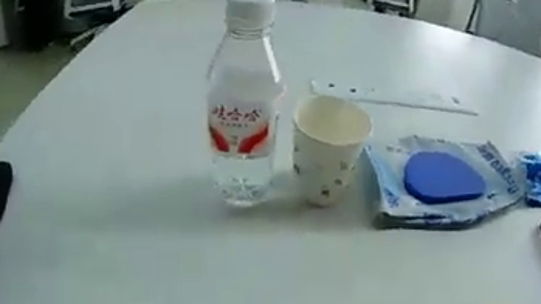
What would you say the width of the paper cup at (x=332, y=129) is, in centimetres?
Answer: Looks like 5.2 centimetres.
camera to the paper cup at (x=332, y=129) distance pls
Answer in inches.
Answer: Its depth is about 11.2 inches.
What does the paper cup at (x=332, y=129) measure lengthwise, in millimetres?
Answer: 97 millimetres.
